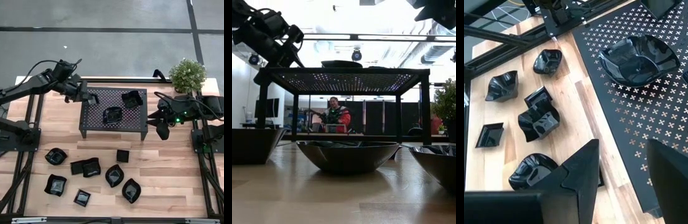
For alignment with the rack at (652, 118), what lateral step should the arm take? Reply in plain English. Roughly 4.3 cm to the right for the rack at (652, 118).
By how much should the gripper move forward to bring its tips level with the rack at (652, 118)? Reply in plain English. The rack at (652, 118): 12.5 cm.
